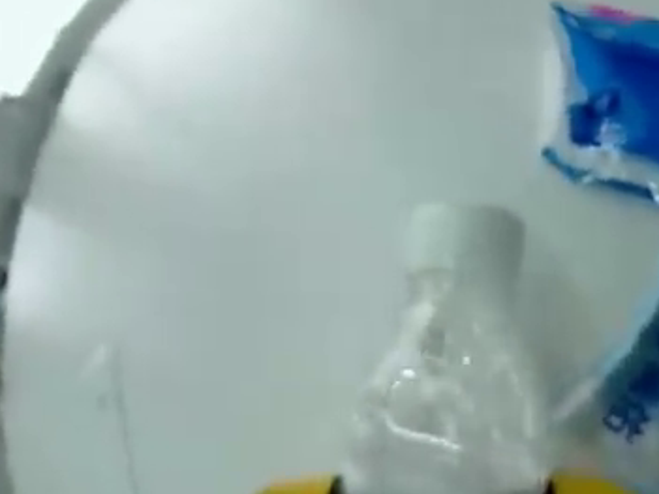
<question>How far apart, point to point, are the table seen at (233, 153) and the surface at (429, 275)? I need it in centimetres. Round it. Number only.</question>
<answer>21</answer>
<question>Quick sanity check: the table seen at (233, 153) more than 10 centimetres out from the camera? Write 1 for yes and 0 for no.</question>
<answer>1</answer>
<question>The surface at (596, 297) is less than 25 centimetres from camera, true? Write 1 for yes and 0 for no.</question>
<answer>1</answer>
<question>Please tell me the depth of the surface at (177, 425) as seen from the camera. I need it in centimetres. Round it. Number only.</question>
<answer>22</answer>
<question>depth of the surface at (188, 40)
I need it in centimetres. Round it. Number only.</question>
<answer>45</answer>
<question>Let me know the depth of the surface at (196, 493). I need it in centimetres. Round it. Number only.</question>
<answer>20</answer>
